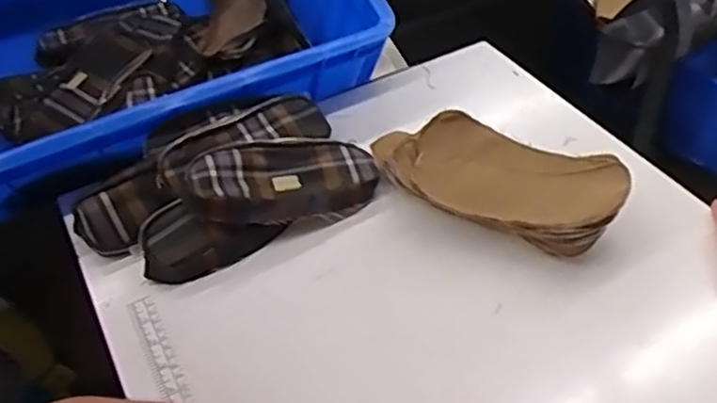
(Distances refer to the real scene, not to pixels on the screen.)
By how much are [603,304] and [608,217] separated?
0.244 feet

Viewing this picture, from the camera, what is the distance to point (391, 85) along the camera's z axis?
78.4cm

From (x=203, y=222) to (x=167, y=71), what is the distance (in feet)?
0.896

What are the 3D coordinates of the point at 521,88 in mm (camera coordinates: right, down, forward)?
(187, -130, 769)

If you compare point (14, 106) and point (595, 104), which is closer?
point (14, 106)

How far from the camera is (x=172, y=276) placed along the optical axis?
576 millimetres

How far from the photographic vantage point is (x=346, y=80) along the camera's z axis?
2.547 ft

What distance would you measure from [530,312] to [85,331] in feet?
1.762

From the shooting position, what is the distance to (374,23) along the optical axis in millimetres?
732

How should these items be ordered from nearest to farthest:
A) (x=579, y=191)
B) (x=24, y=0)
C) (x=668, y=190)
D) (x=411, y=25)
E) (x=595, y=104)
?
(x=579, y=191) → (x=668, y=190) → (x=24, y=0) → (x=595, y=104) → (x=411, y=25)

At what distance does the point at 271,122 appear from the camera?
672 mm

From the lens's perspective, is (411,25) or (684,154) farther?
(411,25)

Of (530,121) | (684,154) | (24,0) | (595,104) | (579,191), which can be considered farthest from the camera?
(595,104)

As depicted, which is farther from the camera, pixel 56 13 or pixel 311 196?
pixel 56 13

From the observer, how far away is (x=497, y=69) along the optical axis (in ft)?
2.578

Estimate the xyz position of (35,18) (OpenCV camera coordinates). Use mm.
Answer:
(-423, -239, 877)

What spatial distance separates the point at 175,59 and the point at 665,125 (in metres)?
0.951

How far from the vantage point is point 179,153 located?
0.617 metres

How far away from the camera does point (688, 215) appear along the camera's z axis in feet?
1.988

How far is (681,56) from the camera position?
127.1cm

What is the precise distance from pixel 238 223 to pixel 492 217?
0.221 meters

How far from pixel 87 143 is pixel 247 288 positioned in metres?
0.211

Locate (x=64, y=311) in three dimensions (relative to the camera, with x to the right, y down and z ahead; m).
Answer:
(-0.333, 0.124, 0.758)
